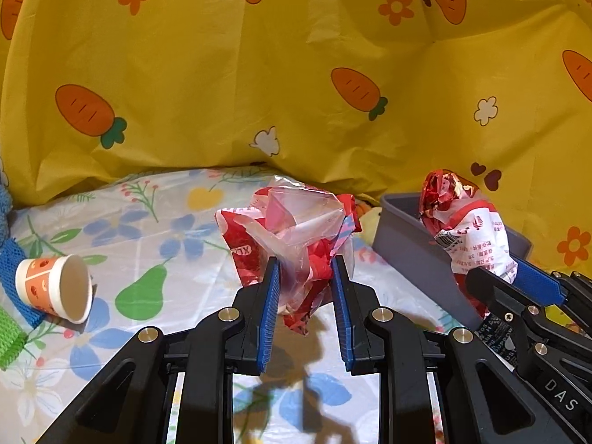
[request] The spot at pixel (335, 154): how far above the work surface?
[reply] 40 millimetres
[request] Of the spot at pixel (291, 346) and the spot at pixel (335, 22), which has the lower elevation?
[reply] The spot at pixel (291, 346)
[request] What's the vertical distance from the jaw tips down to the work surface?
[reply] 141 millimetres
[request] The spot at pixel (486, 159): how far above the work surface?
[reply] 136 millimetres
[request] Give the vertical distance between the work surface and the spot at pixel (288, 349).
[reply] 0 millimetres
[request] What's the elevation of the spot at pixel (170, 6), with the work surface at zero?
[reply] 320 millimetres
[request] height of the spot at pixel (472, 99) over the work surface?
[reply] 250 millimetres
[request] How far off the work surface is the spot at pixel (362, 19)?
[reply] 358 millimetres
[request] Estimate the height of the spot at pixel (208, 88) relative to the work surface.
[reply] 184 millimetres
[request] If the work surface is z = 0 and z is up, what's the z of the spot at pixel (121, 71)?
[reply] 215 millimetres
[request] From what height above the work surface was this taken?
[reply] 234 millimetres
